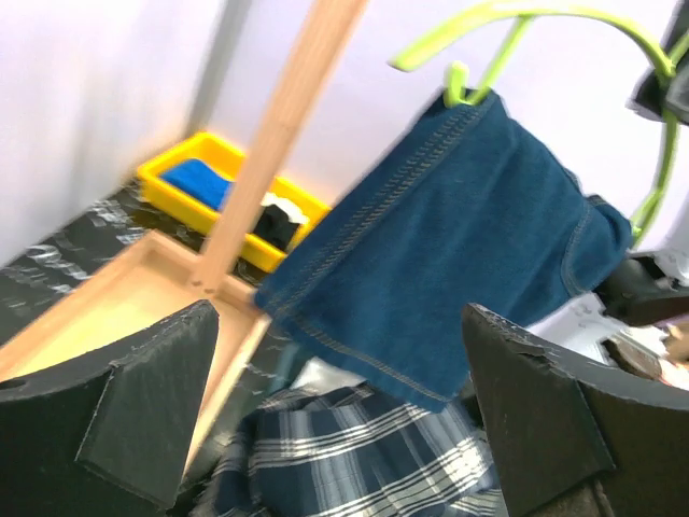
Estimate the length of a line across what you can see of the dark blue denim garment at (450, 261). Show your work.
Physical span ≈ 18.4 cm
Endpoints: (348, 369), (552, 155)
Span in pixels = √((552 - 348)² + (369 - 155)²) = 296 px
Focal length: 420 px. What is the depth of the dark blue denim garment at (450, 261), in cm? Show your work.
Distance from the camera = focal length · physical span / span in pixels = 420 · 18.4 / 296 = 26.1 cm
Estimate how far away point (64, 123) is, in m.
0.516
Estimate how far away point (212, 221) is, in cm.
76.3
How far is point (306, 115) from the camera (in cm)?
49.5
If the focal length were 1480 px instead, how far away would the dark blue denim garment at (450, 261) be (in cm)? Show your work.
Distance from the camera = focal length · physical span / span in pixels = 1480 · 18.4 / 296 = 92.0 cm
